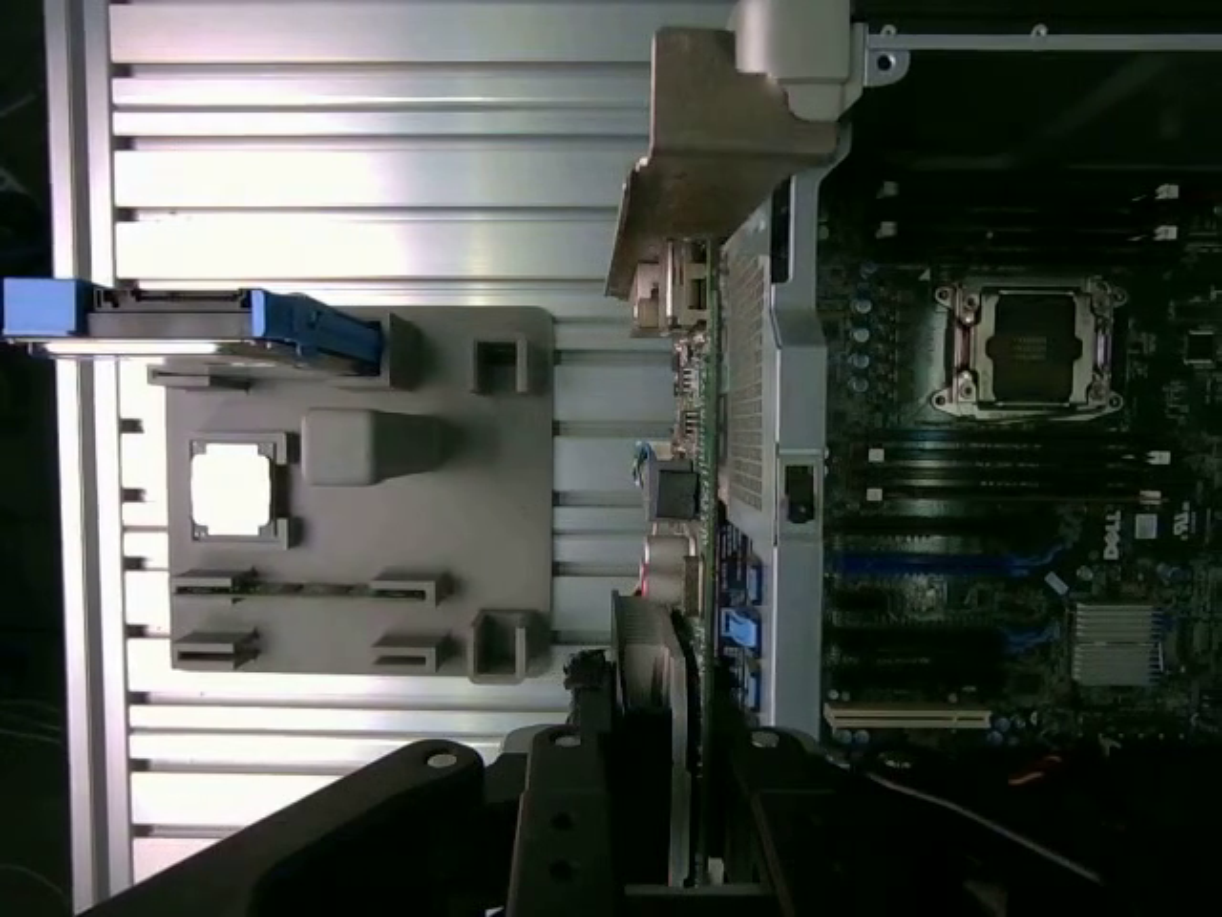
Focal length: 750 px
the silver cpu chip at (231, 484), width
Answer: about 1.8 inches
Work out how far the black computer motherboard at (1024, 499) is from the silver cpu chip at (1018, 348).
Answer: about 3.2 inches
